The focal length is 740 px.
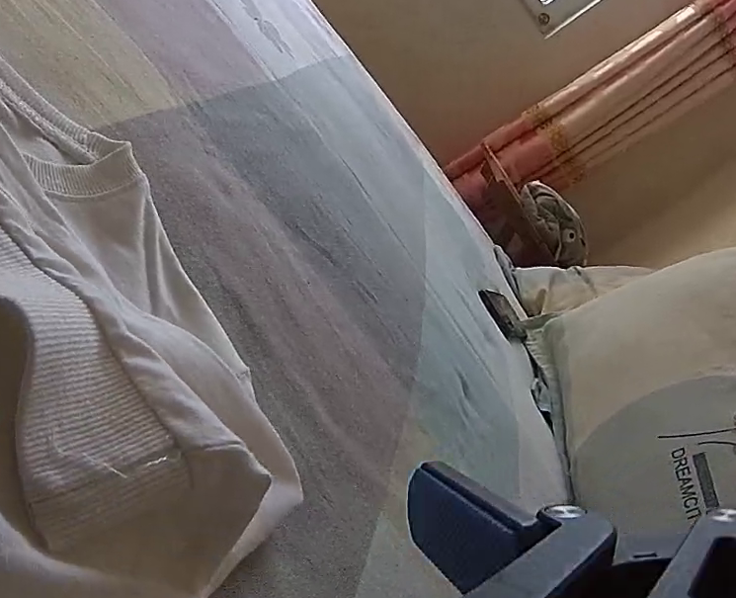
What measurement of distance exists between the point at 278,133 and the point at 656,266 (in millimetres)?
1796

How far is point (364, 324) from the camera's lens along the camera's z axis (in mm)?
487

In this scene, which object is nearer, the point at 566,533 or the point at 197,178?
the point at 566,533

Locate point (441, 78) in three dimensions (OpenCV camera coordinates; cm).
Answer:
(25.3, -68.8, 227.5)

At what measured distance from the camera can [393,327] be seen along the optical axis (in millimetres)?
535

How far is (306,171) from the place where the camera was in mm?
569

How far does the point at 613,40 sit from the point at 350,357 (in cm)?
213.0

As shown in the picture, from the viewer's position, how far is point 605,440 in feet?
2.61

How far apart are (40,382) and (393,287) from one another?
1.410 feet

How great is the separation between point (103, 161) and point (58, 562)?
18.7 centimetres

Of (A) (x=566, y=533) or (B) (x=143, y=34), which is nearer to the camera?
(A) (x=566, y=533)

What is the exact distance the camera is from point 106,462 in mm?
194

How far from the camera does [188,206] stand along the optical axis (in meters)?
0.36

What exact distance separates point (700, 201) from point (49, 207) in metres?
2.30

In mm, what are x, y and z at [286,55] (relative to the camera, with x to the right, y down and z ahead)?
(-82, -271, 793)

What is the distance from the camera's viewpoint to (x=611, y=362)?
2.915 feet

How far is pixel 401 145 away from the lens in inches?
46.37

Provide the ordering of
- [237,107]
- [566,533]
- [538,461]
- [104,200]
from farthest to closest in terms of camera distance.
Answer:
[538,461], [237,107], [104,200], [566,533]

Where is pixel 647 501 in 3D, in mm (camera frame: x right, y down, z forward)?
(286, 194, 679)

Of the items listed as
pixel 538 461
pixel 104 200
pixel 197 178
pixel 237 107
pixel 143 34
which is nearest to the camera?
pixel 104 200

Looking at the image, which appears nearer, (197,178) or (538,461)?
(197,178)

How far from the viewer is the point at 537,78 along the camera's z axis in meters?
2.26

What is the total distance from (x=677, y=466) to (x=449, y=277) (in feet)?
1.11
